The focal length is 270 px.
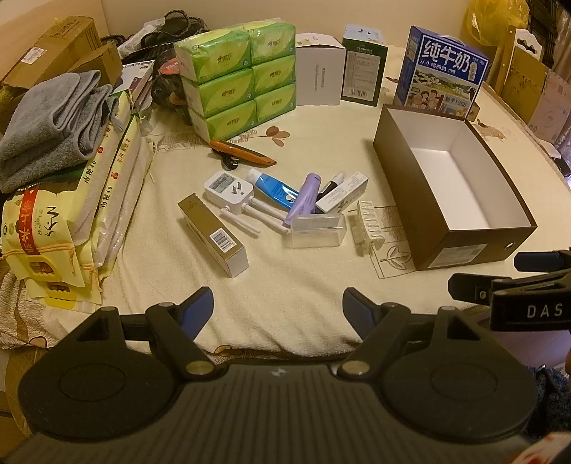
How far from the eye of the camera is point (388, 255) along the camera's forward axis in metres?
0.425

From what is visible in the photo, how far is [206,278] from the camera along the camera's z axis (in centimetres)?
40.2

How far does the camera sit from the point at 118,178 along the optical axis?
424mm

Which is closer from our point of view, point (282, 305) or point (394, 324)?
point (394, 324)

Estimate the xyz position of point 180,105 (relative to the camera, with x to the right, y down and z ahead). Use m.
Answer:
(-0.241, -0.301, 0.578)

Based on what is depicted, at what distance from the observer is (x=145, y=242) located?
446 millimetres

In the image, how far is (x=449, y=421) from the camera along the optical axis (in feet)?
0.116

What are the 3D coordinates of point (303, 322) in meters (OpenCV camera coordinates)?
(0.037, 0.138, 0.369)

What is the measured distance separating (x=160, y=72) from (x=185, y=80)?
0.109 meters

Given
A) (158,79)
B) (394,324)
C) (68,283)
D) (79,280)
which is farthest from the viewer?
(158,79)

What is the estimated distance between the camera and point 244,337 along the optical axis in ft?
1.160

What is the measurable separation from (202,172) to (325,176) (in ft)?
0.843

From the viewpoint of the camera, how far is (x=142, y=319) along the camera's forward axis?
85 mm

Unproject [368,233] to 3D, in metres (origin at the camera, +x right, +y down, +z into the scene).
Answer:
(0.141, 0.011, 0.397)

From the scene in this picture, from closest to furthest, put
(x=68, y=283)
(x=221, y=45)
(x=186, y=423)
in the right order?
(x=186, y=423)
(x=68, y=283)
(x=221, y=45)

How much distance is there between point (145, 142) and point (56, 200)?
0.292 m

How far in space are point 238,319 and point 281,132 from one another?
0.444 m

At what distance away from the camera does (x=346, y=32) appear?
612mm

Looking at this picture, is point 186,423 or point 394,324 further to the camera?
point 394,324

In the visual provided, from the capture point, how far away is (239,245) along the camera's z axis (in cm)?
37.1

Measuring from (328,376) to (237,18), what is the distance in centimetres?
140.8

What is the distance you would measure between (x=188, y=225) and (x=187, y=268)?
0.086m

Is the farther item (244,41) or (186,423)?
(244,41)
